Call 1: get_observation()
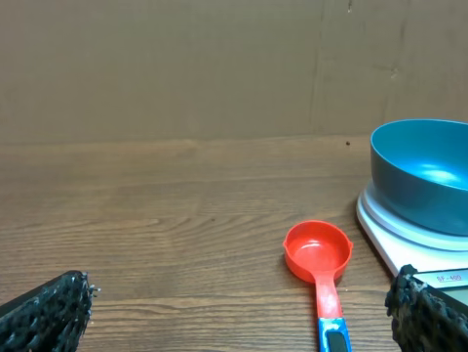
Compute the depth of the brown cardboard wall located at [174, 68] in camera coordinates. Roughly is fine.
22 inches.
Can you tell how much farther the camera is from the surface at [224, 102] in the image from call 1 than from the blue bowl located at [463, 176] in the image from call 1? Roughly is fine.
8 inches.
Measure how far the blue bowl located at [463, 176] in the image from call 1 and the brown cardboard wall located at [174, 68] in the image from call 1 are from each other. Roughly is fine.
18 inches.
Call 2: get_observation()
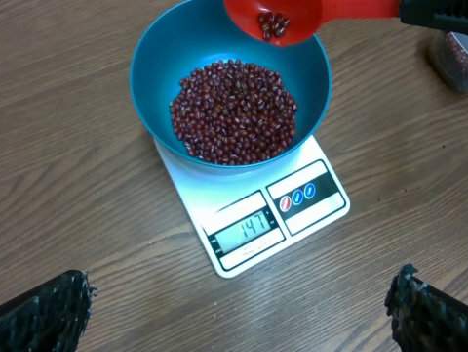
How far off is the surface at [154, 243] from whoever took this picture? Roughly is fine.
13 inches.
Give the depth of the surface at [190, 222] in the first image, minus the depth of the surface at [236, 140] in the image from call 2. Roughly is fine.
4 inches.
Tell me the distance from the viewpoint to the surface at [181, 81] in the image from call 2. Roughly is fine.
13 inches.
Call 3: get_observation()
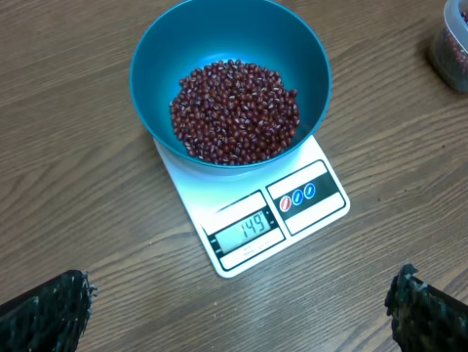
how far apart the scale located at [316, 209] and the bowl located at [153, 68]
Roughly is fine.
8 inches.
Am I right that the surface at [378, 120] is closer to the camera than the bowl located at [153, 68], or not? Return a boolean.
False
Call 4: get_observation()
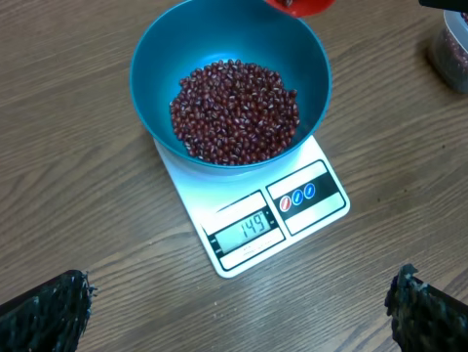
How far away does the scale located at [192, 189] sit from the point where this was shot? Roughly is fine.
13 inches.
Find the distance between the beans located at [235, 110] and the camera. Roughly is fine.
12 inches.
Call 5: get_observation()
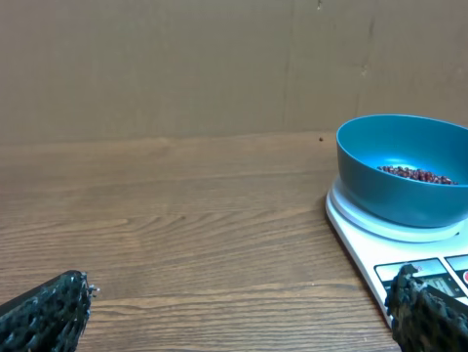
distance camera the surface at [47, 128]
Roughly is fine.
24 inches.
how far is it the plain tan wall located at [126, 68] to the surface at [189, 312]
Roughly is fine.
17 inches.
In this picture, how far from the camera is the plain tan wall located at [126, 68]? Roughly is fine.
22 inches.
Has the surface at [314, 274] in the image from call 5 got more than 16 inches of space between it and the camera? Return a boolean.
False
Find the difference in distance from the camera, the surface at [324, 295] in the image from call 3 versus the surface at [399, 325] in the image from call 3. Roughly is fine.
9 inches.
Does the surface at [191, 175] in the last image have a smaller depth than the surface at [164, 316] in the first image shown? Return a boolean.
False
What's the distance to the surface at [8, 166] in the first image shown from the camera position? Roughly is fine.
22 inches.
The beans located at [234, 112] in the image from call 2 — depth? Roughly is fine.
12 inches.
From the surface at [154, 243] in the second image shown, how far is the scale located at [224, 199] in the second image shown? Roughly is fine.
3 inches.
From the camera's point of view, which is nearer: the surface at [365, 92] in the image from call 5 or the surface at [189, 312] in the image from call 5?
The surface at [189, 312] in the image from call 5.
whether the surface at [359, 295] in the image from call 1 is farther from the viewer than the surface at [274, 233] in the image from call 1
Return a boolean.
False
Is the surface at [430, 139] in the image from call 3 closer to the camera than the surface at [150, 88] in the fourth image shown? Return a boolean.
False
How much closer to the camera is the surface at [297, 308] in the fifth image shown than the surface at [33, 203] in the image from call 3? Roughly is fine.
2 inches.
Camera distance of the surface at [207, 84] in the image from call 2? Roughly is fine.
13 inches.
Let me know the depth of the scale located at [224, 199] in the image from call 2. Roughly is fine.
12 inches.
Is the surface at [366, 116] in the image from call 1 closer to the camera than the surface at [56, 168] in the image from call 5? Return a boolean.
False
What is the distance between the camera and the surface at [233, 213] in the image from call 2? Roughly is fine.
12 inches.
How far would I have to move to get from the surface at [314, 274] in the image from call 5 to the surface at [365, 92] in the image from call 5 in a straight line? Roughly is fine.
17 inches.
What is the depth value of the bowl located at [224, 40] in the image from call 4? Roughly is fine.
13 inches.
